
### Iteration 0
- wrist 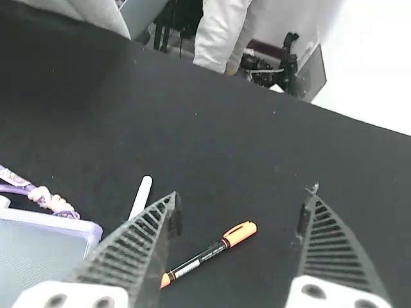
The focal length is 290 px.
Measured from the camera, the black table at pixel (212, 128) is 40.2 cm away.

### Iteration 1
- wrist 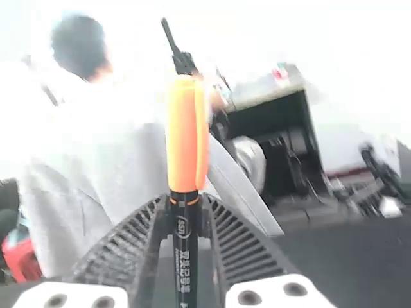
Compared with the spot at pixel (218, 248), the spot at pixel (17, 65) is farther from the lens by 192.3 cm.
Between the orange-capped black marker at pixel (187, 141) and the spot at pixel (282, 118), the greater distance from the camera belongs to the spot at pixel (282, 118).
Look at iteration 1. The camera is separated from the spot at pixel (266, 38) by 164.4 cm.
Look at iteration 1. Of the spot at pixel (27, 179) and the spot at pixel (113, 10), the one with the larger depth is the spot at pixel (113, 10).
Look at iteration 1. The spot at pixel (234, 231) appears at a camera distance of 10.2 cm.
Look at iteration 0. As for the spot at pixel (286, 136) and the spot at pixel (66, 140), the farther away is the spot at pixel (286, 136).
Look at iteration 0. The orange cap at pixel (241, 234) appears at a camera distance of 32.9 cm.
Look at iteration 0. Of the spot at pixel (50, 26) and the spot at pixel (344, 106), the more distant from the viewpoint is the spot at pixel (344, 106).
